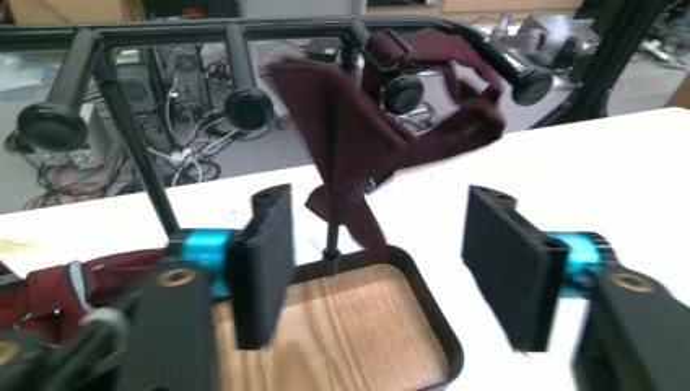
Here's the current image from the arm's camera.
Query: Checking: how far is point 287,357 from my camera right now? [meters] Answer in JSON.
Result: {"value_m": 0.219}
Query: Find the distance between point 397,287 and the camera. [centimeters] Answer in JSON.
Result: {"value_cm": 25.9}
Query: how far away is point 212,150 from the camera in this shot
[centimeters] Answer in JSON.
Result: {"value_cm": 140.2}
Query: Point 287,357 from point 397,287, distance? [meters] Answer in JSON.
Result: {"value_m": 0.091}
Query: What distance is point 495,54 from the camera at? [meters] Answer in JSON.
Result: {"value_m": 0.127}
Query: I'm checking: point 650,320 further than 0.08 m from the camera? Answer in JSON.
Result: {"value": false}
